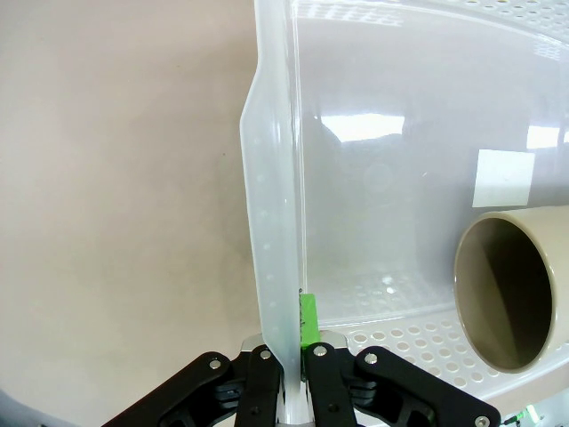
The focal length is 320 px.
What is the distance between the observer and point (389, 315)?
0.685ft

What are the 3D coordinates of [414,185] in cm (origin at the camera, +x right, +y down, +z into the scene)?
(7.5, -1.9, 17.4)

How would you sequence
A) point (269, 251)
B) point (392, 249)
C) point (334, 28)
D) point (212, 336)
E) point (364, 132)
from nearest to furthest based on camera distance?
point (269, 251) < point (334, 28) < point (364, 132) < point (392, 249) < point (212, 336)

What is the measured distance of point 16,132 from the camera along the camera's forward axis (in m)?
0.158

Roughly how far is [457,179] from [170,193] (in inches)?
6.57

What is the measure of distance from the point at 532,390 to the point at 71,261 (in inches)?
19.40

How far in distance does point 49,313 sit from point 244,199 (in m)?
0.204

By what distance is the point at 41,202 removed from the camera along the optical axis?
0.177 metres

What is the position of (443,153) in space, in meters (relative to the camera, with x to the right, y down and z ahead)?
(0.089, -0.036, 0.163)

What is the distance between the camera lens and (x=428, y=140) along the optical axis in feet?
0.527

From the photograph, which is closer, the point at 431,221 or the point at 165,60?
the point at 165,60

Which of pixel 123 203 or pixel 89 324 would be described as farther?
pixel 89 324

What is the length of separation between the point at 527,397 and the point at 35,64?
57.3cm

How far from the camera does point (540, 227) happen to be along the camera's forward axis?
118 millimetres

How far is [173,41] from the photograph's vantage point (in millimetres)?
143

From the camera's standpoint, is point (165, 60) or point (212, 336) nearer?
point (165, 60)

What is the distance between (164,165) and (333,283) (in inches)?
4.86

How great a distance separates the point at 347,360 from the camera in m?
0.093

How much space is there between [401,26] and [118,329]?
0.898 feet

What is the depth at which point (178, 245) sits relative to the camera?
0.188 metres

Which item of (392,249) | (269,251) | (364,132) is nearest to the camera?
(269,251)

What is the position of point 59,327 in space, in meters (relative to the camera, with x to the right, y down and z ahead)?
(-0.195, 0.095, 0.220)

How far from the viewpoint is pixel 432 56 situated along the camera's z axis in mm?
141
